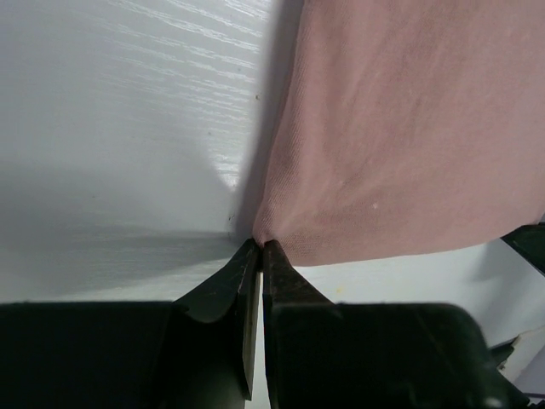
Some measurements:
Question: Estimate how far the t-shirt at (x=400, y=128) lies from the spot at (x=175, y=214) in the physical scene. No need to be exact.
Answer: ~10 cm

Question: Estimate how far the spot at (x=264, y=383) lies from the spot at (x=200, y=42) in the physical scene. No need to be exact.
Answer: ~20 cm

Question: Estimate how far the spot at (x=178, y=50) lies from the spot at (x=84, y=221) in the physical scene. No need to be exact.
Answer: ~6 cm

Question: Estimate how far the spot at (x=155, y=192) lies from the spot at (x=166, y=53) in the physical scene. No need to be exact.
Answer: ~5 cm

